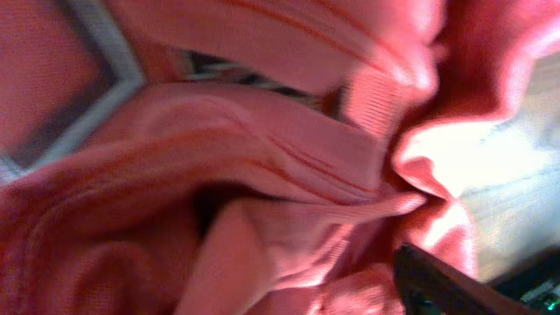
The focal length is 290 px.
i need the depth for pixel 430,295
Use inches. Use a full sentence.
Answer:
In camera coordinates, pixel 430,295 has a depth of 3.2 inches.
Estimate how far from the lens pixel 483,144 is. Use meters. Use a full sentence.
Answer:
Pixel 483,144 is at a depth of 0.208 meters.
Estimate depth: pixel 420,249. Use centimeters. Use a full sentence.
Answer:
From the lens, pixel 420,249 is about 8.9 centimeters away.
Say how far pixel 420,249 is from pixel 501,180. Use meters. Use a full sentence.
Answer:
Pixel 420,249 and pixel 501,180 sit about 0.203 meters from each other.
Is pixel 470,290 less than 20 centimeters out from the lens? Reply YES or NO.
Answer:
YES
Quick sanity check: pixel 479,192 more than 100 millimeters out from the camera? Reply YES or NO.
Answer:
YES
